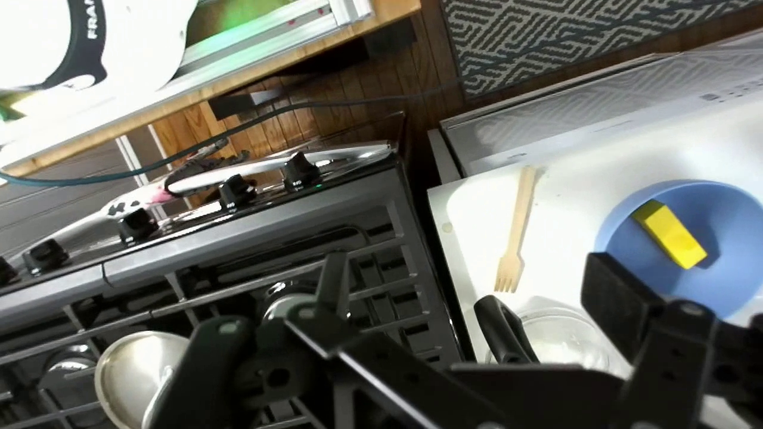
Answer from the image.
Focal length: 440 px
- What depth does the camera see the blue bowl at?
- The blue bowl sits about 45.8 cm away.
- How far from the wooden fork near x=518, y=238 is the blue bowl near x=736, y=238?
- Looks like 21.8 cm.
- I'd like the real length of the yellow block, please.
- It's 8.8 cm long.
